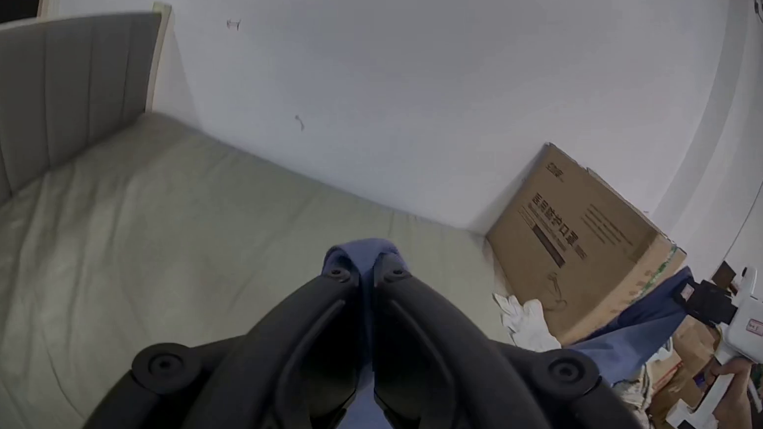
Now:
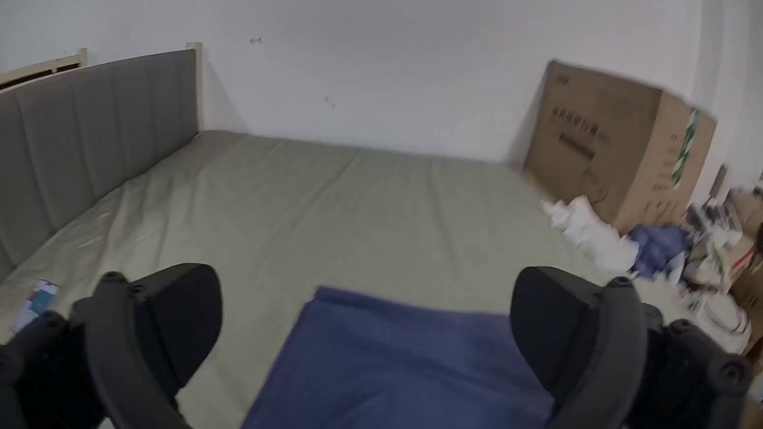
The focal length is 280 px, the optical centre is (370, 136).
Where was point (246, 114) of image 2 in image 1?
[201, 106]
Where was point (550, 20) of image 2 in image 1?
[564, 102]
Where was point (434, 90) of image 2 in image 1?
[420, 142]
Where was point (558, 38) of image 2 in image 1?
[564, 122]
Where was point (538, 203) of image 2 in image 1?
[495, 293]
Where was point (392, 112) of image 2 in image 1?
[366, 153]
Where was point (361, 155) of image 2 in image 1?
[319, 193]
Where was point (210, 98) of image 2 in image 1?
[165, 75]
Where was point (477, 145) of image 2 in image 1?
[445, 207]
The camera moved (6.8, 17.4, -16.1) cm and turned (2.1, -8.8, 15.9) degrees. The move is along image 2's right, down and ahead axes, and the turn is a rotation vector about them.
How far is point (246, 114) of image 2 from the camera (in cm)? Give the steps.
Same point in image 1: (201, 106)
Lens distortion: too large to triangulate
Estimated depth ≈ 114.3 cm
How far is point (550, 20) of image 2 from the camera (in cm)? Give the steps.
Same point in image 1: (564, 102)
Lens distortion: too large to triangulate
Estimated depth ≈ 99.5 cm
